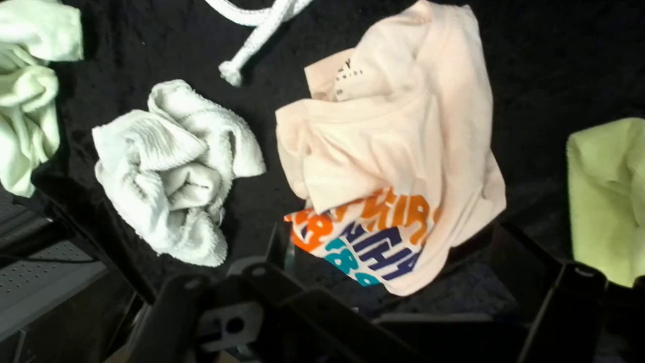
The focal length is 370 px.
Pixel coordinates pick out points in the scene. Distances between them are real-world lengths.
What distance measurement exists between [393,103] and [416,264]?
144 mm

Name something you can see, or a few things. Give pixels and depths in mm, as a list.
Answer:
- crumpled white cloth [176, 177]: 366 mm
- pale green cloth [25, 101]: 414 mm

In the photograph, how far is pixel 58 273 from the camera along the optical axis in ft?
3.597

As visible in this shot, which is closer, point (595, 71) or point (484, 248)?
point (595, 71)

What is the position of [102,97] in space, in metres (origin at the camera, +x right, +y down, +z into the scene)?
(-0.256, -0.099, 0.426)

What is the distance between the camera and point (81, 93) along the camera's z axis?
17.02 inches

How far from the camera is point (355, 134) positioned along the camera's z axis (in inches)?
11.21

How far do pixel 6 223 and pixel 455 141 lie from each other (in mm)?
1185

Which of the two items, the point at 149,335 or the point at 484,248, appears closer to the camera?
the point at 149,335

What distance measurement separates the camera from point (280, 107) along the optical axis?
360 millimetres

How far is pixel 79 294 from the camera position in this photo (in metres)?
1.158

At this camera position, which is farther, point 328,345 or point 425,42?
point 425,42

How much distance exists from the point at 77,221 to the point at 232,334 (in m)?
0.436

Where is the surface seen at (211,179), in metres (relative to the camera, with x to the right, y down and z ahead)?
(-0.113, -0.004, 0.371)

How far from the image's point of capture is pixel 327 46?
32.8cm

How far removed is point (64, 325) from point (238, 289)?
1.434 metres

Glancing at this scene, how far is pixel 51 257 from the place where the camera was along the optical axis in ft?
3.625

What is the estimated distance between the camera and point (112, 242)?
47.4 centimetres
